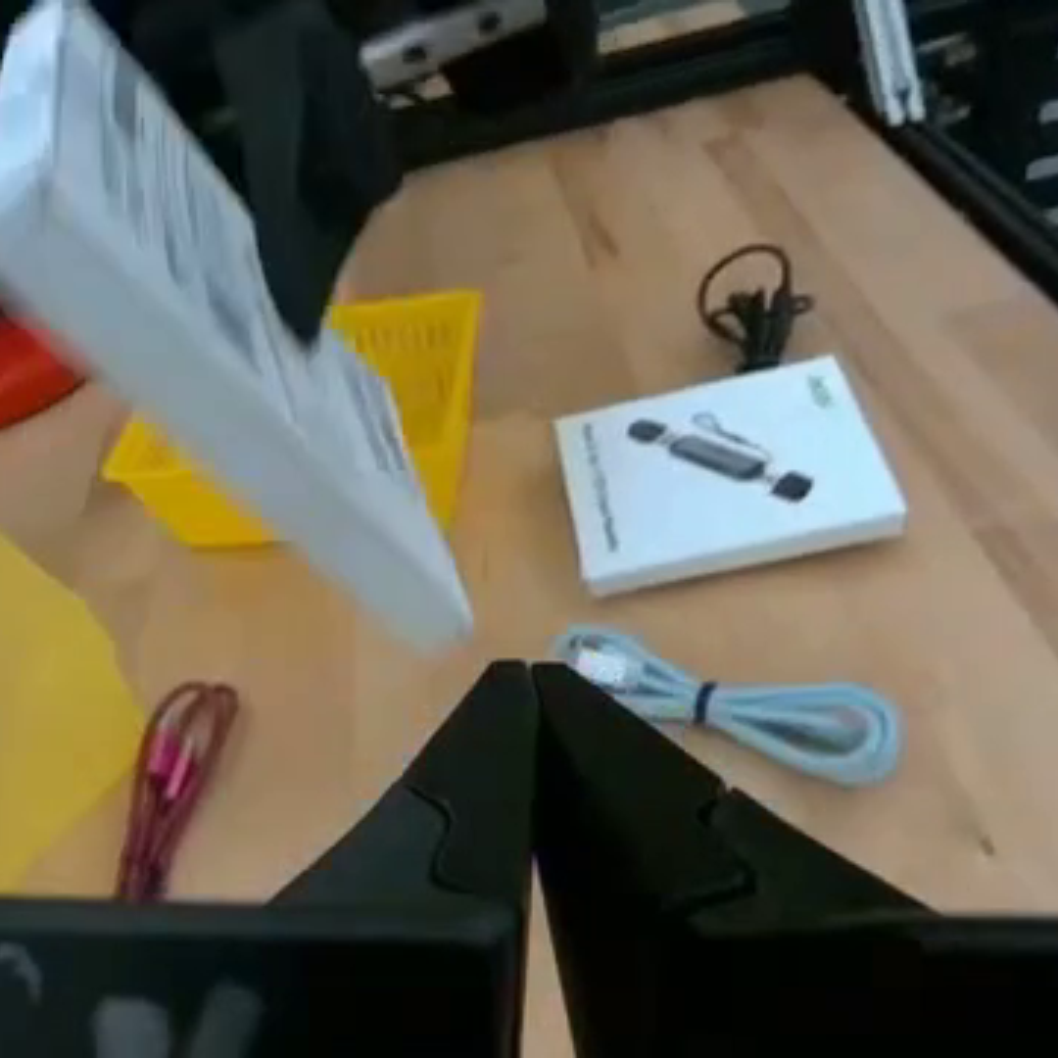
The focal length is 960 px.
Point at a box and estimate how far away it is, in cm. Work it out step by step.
Location: (727, 471)
Endpoints: (571, 507), (876, 443)
Span in pixels = sqrt((876 - 571)^2 + (507 - 443)^2) = 312 px
Physical span ≈ 11.6 cm
Depth = focal length * physical span / span in pixels = 960 * 11.6 / 312 = 35.7 cm
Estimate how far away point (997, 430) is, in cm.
38.0
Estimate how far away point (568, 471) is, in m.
0.389
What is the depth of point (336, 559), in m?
0.178
